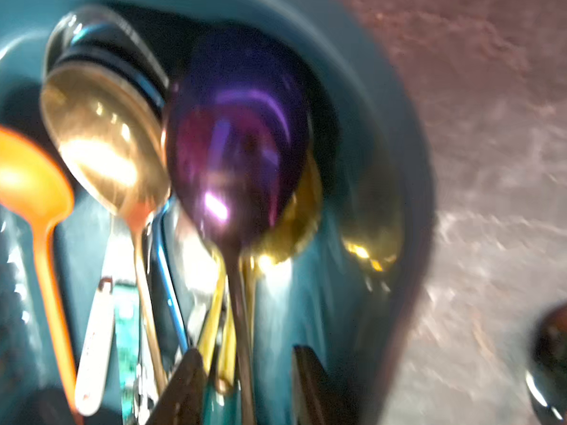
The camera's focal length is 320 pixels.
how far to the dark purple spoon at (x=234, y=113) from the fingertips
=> 6.9 cm away.
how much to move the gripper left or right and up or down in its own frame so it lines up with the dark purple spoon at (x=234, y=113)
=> You'd move 0.4 cm left and 6.7 cm up.
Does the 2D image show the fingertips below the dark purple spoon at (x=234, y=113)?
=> Yes.
